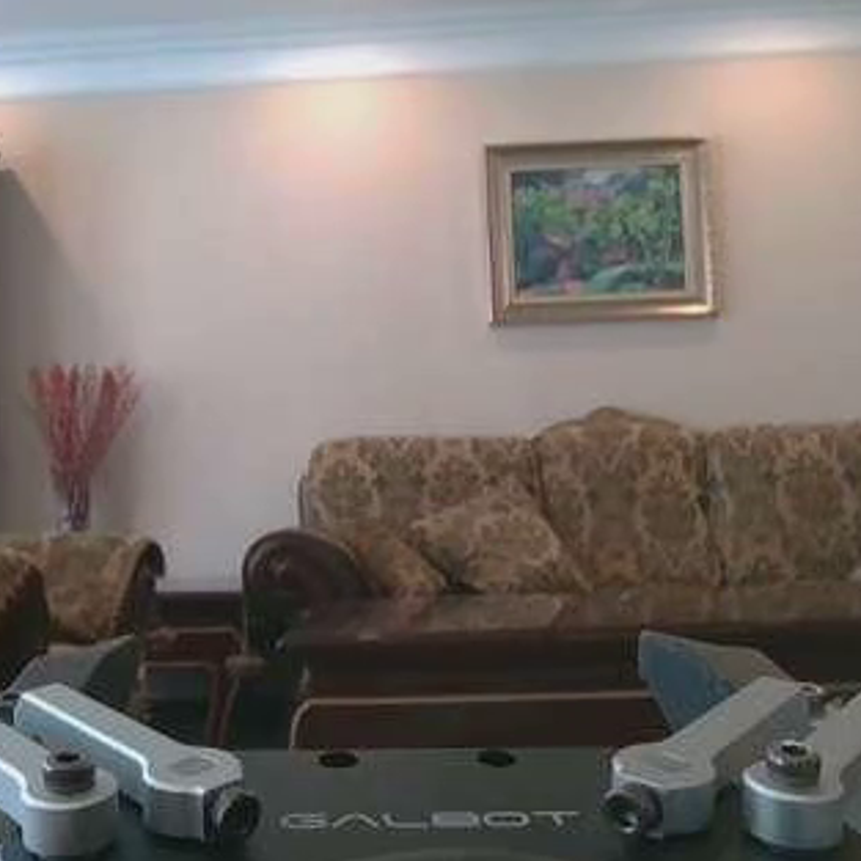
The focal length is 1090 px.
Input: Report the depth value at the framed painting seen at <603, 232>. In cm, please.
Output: It's about 381.5 centimeters away.
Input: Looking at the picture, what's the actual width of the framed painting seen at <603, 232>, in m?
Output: I'd say 0.779 meters.
